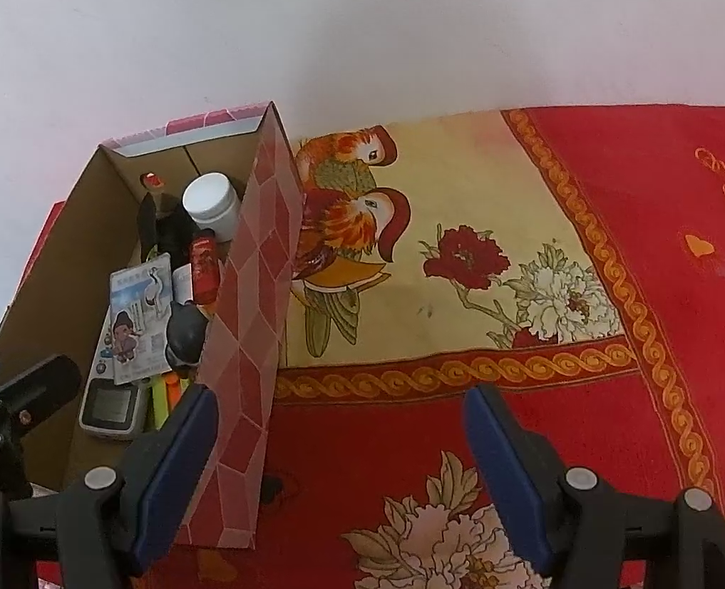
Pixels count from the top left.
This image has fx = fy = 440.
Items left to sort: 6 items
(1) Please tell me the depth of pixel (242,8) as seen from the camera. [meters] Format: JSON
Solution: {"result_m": 0.281}
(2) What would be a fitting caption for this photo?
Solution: An open cardboard box of small items rests on a colorful cloth in front of a gripper.
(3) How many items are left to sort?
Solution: There are 6 items left to sort.
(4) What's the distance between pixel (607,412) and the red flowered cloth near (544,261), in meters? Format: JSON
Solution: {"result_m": 0.110}
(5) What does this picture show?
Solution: Two dark gripper fingers reach over a red and cream cloth decorated with birds and flowers, with an open box of assorted small things on the left.
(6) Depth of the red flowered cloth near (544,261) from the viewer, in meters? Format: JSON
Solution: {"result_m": 0.279}
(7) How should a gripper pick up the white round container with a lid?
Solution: Grip its sides gently from above.
